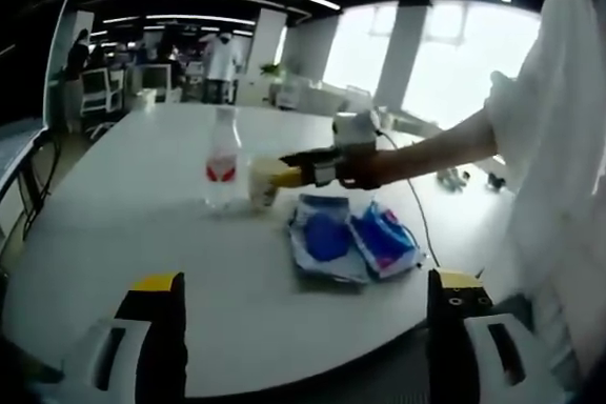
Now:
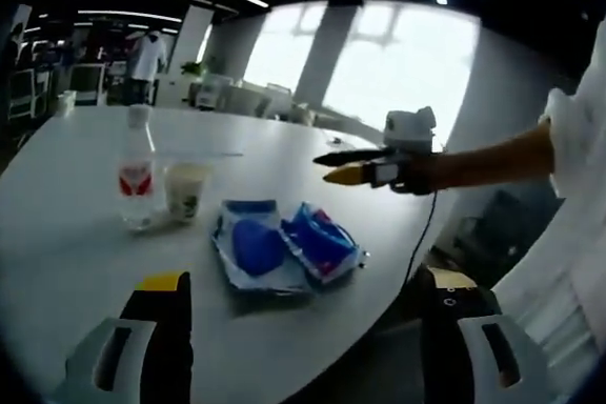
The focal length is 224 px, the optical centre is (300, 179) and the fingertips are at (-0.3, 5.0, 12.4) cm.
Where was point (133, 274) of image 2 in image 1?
[209, 249]
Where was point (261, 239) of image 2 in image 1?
[331, 231]
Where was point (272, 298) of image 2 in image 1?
[333, 282]
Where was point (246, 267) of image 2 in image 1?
[314, 253]
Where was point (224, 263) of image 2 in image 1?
[294, 248]
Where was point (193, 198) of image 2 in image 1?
[272, 189]
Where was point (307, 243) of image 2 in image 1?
[371, 239]
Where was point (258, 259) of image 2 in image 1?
[325, 248]
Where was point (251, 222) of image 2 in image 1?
[324, 215]
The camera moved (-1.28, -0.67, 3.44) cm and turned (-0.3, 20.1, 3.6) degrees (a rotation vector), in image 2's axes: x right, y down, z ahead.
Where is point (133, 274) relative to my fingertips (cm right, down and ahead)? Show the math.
Same point in image 1: (209, 249)
Lens distortion: too large to triangulate
Depth by eye ≈ 19.7 cm
Right of the camera ≈ -20.3 cm
Down from the camera ≈ 11.4 cm
From the fingertips = (right, down, depth) − fingertips = (-20.3, 11.4, 19.7) − (-0.3, 5.0, 12.4) = (-20.0, 6.4, 7.3) cm
Would the fingertips close on that exact spot? no
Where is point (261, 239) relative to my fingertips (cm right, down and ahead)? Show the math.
Same point in image 1: (331, 231)
Lens distortion: small
Without the rotation = (331, 231) rotated by (0.3, -20.1, -3.6) degrees = (255, 231)
Disparity in y = 231 − 239 = -8 px, too small to triangulate
Depth by eye ≈ 33.7 cm
Right of the camera ≈ -6.0 cm
Down from the camera ≈ 9.3 cm
From the fingertips = (right, down, depth) − fingertips = (-6.0, 9.3, 33.7) − (-0.3, 5.0, 12.4) = (-5.7, 4.3, 21.3) cm
Would the fingertips close on that exact spot? no
